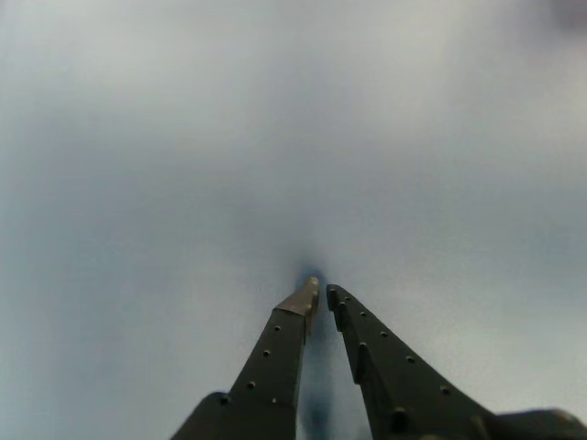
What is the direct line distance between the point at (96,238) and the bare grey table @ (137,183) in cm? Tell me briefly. approx 4.5 cm
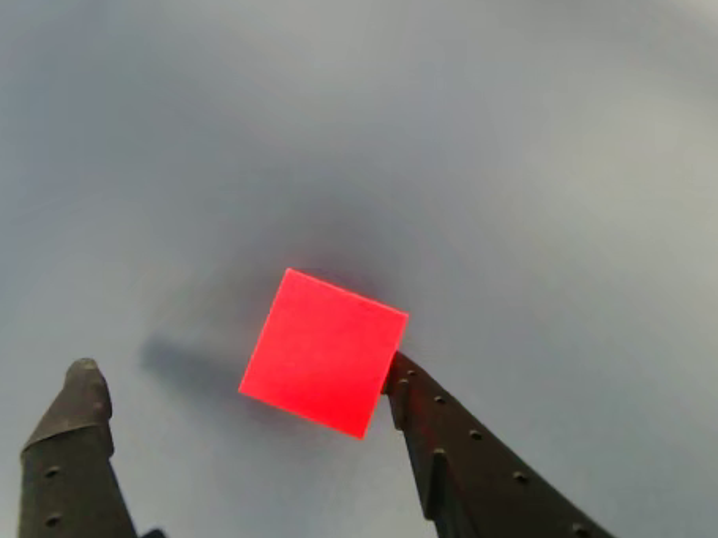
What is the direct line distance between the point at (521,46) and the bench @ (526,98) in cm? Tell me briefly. approx 2.1 cm
